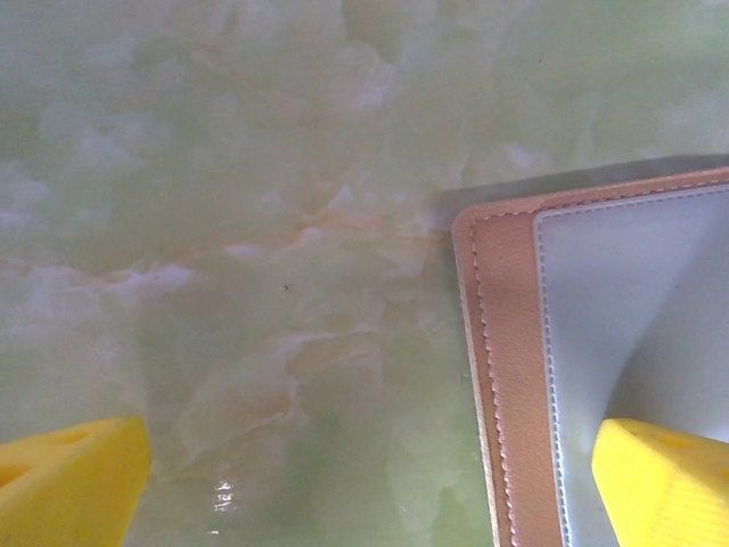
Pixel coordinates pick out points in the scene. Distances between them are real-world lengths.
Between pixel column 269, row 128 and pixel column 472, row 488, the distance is 9 cm.
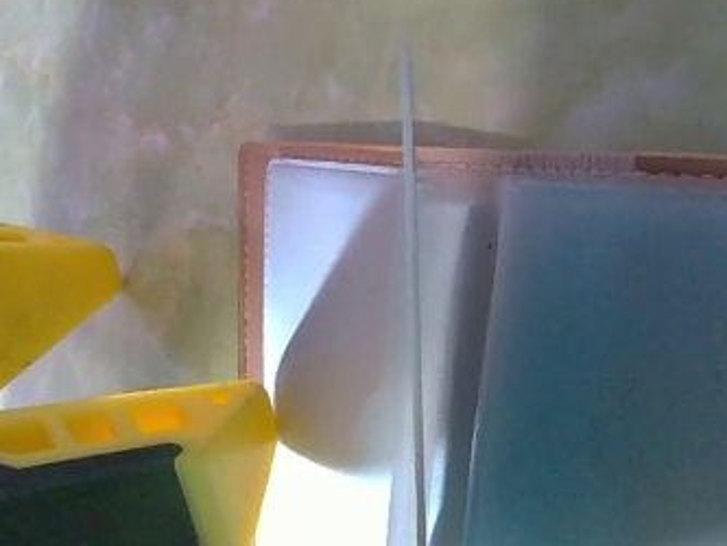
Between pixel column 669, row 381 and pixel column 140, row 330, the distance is 17 cm.
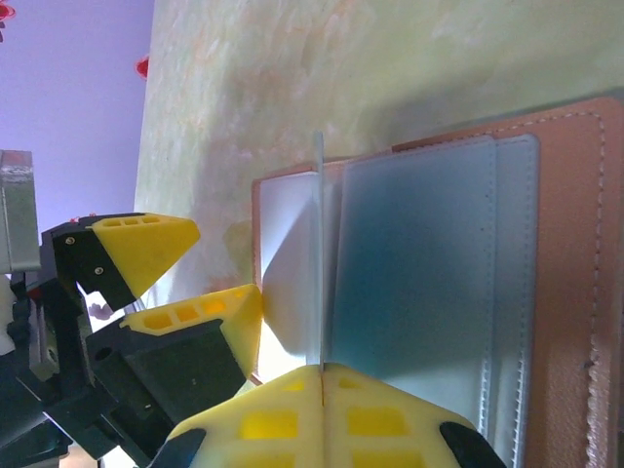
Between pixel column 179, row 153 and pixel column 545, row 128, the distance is 33 cm.
